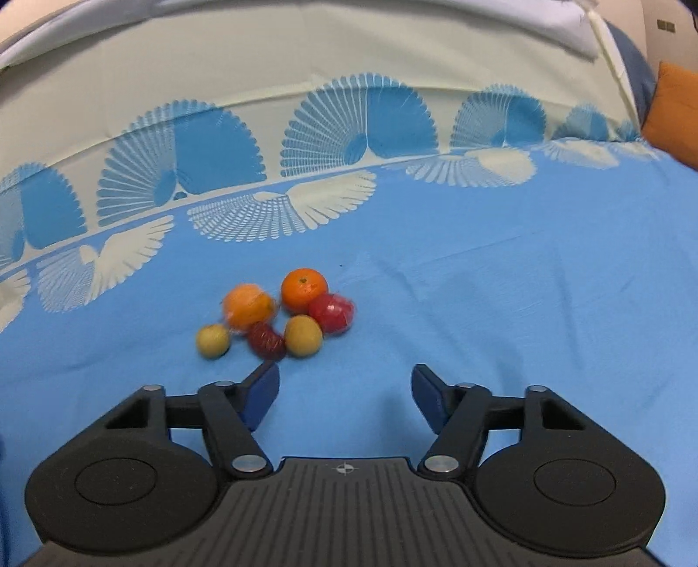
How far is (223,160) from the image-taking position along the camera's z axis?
17.16 inches

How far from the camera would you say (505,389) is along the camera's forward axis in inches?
6.89

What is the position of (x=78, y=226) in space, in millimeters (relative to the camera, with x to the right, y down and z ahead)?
(-433, -107, 382)

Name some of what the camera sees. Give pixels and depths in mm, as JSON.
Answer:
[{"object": "dark red fruit", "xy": [266, 340], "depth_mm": 222}, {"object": "blue cloth", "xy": [501, 305], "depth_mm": 232}]

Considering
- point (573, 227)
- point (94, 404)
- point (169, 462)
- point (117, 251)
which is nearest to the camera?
point (169, 462)

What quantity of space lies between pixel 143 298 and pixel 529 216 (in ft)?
1.465

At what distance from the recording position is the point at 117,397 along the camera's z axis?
20.3cm

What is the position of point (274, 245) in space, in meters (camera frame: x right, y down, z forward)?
(-0.079, -0.051, 0.345)

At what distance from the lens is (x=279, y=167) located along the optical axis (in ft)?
1.539

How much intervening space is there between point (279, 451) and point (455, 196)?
35.4 cm

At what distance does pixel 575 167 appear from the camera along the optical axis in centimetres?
45.3

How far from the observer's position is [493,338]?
0.208 meters

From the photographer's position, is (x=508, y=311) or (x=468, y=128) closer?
(x=508, y=311)

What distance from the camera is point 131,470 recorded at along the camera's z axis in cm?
4.7

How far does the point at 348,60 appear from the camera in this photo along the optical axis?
42.2cm

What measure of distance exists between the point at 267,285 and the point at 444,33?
54.6cm

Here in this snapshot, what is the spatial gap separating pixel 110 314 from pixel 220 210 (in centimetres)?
21.4

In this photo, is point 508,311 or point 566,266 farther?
point 566,266
